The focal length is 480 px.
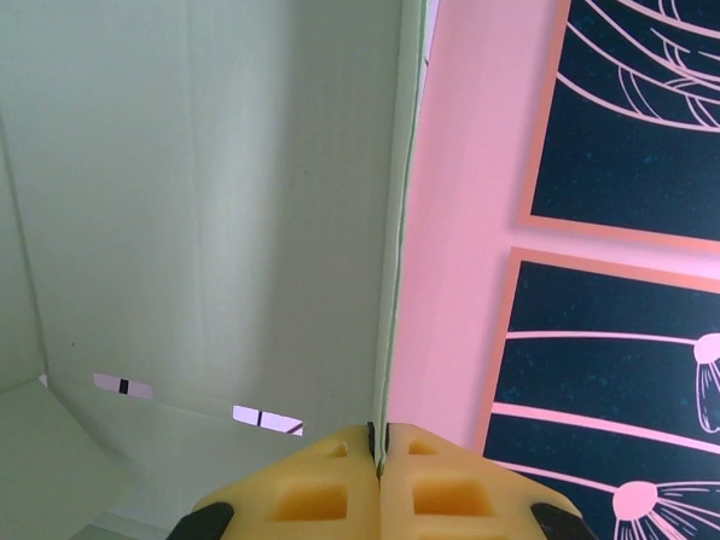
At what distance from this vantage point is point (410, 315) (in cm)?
48.0

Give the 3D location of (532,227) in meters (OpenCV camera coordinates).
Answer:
(0.161, -0.039, 0.443)

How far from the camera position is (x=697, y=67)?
39.9cm

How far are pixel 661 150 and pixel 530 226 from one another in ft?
0.410

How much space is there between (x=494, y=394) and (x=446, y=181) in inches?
8.33

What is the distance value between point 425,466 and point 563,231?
408 mm

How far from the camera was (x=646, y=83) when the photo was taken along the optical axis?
16.21 inches

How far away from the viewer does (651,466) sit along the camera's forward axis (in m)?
0.407

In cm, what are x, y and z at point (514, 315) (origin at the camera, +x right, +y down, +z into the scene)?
(14.6, 4.4, 44.8)

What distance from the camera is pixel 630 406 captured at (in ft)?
1.357

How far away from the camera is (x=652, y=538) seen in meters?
0.406

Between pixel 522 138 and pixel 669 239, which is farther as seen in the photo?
pixel 522 138

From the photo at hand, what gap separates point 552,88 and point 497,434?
32.9 cm

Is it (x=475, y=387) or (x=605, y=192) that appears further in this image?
(x=475, y=387)

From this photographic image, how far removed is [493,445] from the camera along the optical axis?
454 mm

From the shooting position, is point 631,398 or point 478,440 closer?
point 631,398

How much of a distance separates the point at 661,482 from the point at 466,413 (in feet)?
0.574

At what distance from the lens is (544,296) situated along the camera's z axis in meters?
0.439

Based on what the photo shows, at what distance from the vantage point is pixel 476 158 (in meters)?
0.460

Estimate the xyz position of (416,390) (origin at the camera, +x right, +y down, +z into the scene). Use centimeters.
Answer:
(5.7, 12.2, 47.9)

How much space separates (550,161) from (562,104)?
53 mm
